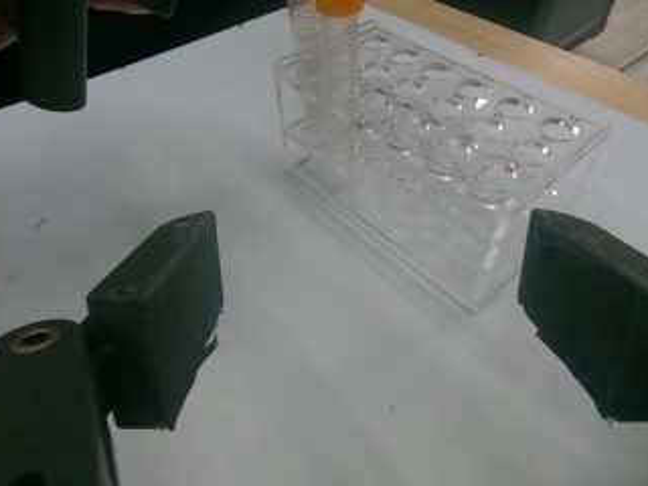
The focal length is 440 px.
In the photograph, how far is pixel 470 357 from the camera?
202 mm

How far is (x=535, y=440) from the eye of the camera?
177 millimetres

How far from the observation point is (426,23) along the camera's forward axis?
47.2cm

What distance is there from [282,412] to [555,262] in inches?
5.49

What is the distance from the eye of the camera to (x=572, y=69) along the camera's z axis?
0.401 metres

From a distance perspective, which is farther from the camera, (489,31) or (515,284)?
(489,31)

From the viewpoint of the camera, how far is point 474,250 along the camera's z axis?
0.651 feet

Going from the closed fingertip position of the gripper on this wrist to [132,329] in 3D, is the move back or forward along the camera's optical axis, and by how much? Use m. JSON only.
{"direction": "back", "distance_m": 0.041}

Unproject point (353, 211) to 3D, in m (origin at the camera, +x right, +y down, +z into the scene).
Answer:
(0.018, -0.019, 0.265)

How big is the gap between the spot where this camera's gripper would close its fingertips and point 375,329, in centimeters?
10.8

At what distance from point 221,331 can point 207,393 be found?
31 mm

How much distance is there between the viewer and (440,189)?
0.623 feet

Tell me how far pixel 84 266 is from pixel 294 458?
6.27 inches

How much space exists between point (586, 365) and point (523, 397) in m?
0.120

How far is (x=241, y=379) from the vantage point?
20.1 cm

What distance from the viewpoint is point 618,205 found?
259 millimetres

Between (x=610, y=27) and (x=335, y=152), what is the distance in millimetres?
2317

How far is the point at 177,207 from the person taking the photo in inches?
10.84

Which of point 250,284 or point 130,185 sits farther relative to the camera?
point 130,185

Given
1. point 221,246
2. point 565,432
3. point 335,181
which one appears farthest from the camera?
point 335,181

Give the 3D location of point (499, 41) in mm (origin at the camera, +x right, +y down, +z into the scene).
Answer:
(180, -206, 442)

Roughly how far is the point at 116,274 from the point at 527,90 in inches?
14.06

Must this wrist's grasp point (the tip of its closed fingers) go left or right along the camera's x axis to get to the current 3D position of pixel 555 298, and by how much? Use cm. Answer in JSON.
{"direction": "right", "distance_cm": 3.5}

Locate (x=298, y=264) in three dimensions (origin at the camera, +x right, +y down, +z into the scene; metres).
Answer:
(-0.014, 0.012, 0.243)

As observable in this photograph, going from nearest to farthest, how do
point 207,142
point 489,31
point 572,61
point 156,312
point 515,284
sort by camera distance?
point 156,312 → point 515,284 → point 207,142 → point 572,61 → point 489,31

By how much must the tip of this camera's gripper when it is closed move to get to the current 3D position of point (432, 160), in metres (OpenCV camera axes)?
(0.034, -0.044, 0.078)
